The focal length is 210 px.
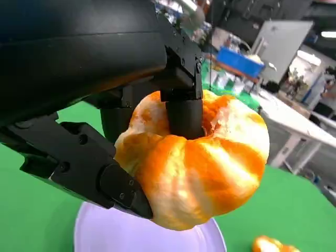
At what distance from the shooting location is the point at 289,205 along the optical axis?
1.566 feet

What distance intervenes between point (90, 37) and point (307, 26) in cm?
147.7

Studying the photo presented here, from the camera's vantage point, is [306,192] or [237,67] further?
[237,67]

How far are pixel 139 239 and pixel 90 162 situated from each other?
216 mm

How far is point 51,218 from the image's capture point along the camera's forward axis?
0.247m

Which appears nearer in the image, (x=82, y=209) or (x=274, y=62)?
(x=82, y=209)

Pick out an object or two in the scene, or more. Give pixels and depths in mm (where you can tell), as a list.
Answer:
- plate (120, 238): 251 mm
- bread (199, 168)

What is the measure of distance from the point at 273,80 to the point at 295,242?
109.4 cm

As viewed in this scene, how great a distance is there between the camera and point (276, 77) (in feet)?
4.100

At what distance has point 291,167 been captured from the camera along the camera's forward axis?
8.230 ft

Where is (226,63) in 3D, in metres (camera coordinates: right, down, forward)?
(0.294, -0.337, 1.090)

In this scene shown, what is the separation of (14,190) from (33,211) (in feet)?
0.140

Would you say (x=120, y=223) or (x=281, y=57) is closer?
(x=120, y=223)

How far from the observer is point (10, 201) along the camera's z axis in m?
0.247

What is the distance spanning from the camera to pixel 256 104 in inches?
40.11

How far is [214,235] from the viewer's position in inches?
11.64

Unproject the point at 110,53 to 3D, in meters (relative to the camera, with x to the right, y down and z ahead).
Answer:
(-0.019, -0.023, 0.065)

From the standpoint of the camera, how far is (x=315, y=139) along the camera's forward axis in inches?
44.42
